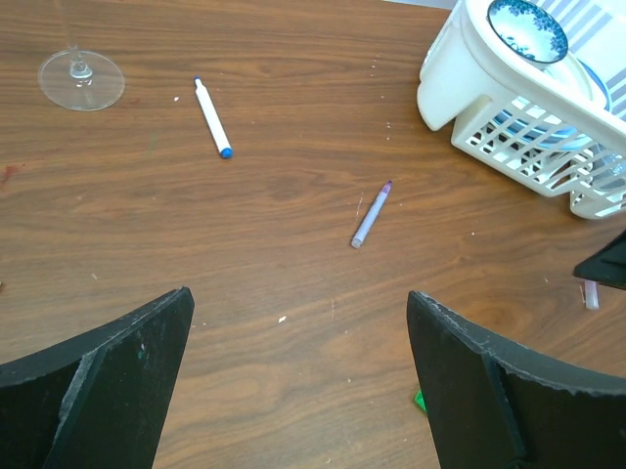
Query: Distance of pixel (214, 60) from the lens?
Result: approximately 0.466 m
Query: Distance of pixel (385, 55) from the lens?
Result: approximately 0.569 m
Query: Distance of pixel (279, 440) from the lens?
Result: approximately 0.332 m
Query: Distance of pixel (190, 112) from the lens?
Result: approximately 0.426 m
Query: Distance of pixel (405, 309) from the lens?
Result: approximately 0.419 m
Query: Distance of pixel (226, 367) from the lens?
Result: approximately 0.341 m
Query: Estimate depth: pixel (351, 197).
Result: approximately 0.452 m
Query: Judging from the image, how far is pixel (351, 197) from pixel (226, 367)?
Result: approximately 0.233 m
